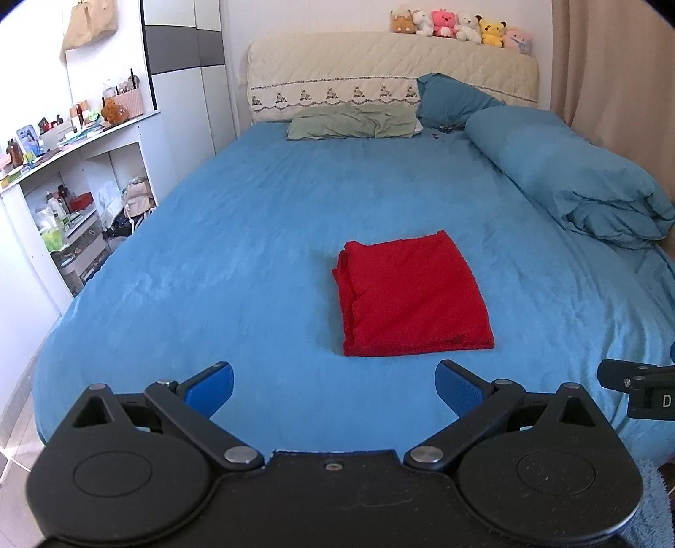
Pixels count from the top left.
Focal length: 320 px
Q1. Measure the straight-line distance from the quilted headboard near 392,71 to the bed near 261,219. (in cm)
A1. 134.7 cm.

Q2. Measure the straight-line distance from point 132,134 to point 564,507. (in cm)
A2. 132.5 cm.

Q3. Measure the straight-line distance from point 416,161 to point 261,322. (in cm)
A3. 86.8 cm.

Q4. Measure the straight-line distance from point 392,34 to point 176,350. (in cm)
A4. 184.0 cm.

